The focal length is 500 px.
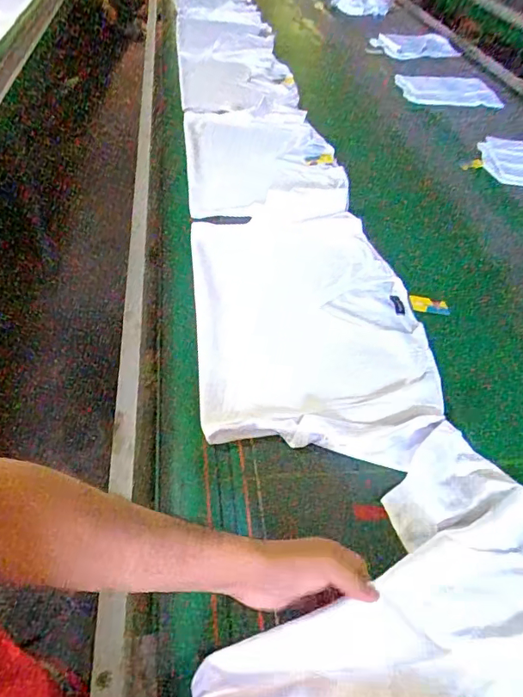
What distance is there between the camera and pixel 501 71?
4.905 feet

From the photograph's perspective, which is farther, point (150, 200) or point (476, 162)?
point (476, 162)

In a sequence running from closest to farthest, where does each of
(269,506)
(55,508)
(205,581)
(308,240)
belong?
(55,508) < (205,581) < (269,506) < (308,240)

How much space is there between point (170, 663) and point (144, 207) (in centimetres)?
84.5

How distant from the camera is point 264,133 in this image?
132.9 centimetres

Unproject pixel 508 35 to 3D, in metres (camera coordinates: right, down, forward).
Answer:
(0.751, -0.949, 1.515)

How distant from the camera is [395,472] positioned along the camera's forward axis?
0.639m

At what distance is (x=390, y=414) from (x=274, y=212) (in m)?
0.518

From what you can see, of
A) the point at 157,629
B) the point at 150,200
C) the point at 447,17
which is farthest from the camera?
the point at 447,17

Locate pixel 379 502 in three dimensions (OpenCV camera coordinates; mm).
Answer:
(144, 188, 608)

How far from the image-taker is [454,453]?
657mm

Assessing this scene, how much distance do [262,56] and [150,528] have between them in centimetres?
178.2

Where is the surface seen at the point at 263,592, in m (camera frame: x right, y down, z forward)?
(0.002, 0.221, 0.453)

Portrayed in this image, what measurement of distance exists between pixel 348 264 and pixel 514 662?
660 mm

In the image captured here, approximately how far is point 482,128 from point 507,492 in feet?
4.494

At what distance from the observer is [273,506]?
1.973 ft

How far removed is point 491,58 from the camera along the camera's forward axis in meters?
1.551

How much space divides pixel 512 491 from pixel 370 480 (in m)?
0.176

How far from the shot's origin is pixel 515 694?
48.2 cm

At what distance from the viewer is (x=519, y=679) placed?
490 millimetres

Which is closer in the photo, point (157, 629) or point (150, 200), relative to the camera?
point (157, 629)

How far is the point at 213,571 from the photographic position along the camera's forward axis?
441 mm

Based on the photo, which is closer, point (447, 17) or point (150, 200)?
point (150, 200)
